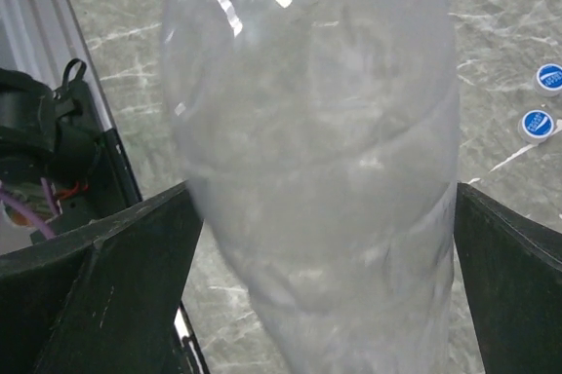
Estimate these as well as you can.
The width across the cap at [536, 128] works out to 0.034 m.
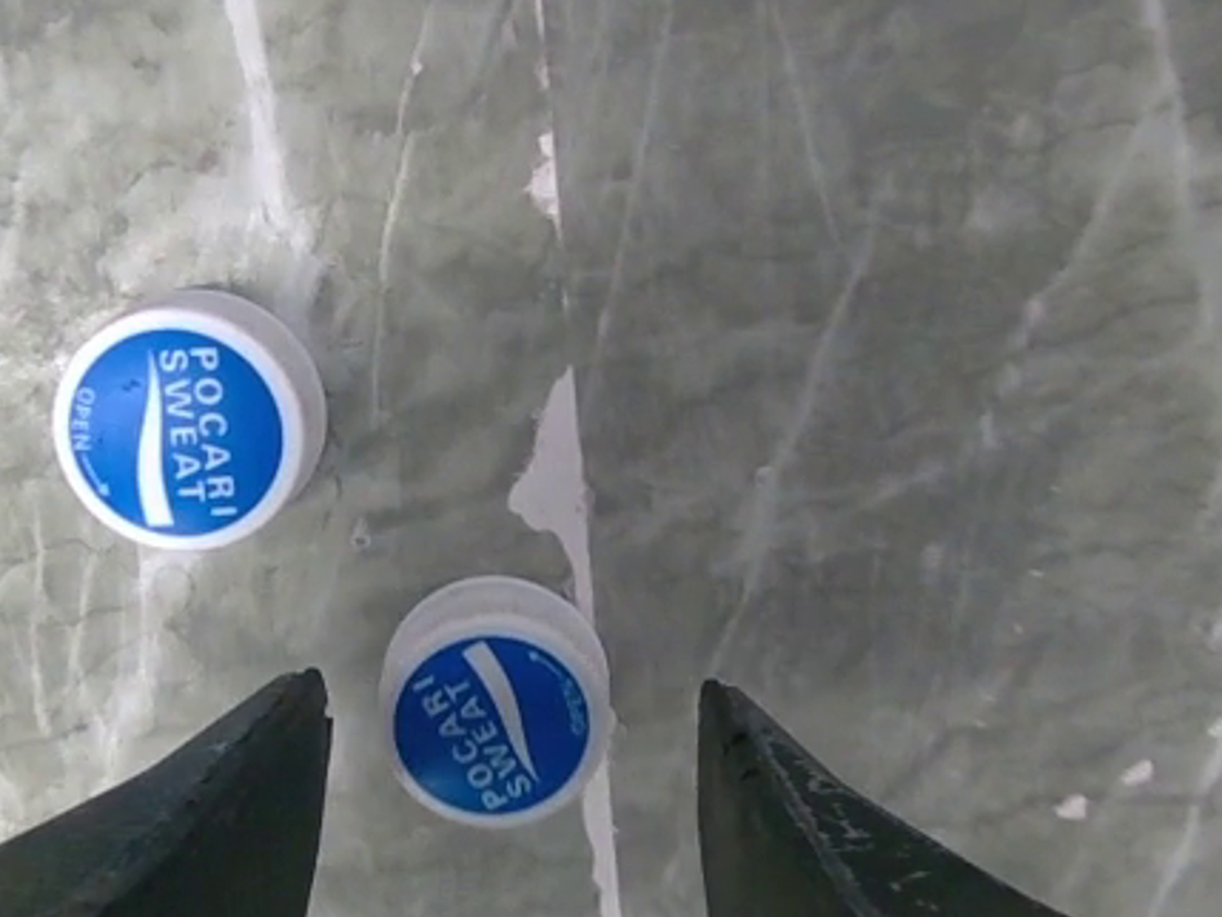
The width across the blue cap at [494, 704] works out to 0.025 m.
